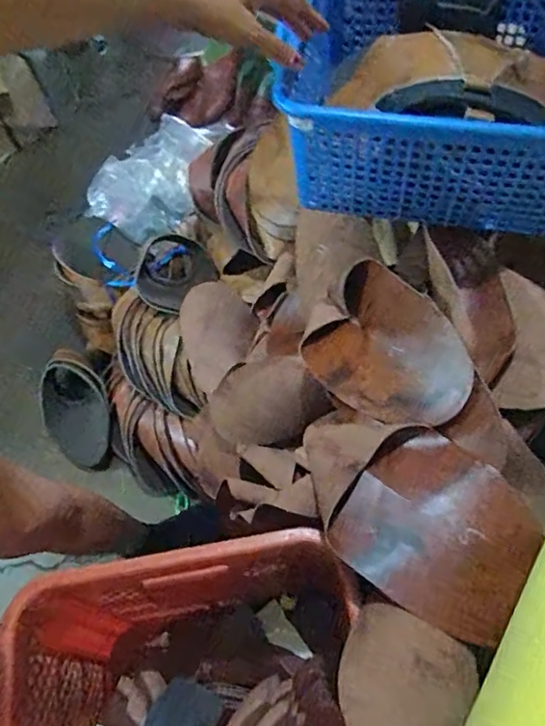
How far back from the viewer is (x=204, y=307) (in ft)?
3.368

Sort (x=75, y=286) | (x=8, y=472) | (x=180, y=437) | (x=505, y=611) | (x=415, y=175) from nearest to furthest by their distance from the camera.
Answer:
1. (x=505, y=611)
2. (x=415, y=175)
3. (x=8, y=472)
4. (x=180, y=437)
5. (x=75, y=286)

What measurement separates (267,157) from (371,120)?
0.518 meters

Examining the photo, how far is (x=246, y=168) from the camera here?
1.056 metres

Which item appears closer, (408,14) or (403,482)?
(403,482)

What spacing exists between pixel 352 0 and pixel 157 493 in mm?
936

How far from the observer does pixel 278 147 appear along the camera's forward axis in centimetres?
103.8

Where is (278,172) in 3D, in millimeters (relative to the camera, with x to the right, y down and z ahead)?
(11, -337, 1004)

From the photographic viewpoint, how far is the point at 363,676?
44.8 centimetres

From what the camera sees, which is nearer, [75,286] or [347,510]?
[347,510]

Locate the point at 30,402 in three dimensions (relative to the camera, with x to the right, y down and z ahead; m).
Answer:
(-0.555, 0.092, 1.297)

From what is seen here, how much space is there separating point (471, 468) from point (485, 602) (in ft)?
0.398

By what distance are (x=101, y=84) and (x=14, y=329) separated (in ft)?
2.994

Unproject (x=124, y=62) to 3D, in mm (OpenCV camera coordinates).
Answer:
(-467, -951, 1790)

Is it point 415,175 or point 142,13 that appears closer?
point 415,175

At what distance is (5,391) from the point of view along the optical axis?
4.235 feet

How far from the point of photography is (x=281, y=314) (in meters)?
0.893

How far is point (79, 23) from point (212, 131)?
0.749 m

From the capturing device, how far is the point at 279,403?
782 mm

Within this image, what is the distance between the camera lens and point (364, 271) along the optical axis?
68.7 cm

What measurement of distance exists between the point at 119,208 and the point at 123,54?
75.7 centimetres

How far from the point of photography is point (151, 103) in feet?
5.800

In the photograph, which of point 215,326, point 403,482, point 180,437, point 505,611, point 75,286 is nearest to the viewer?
point 505,611
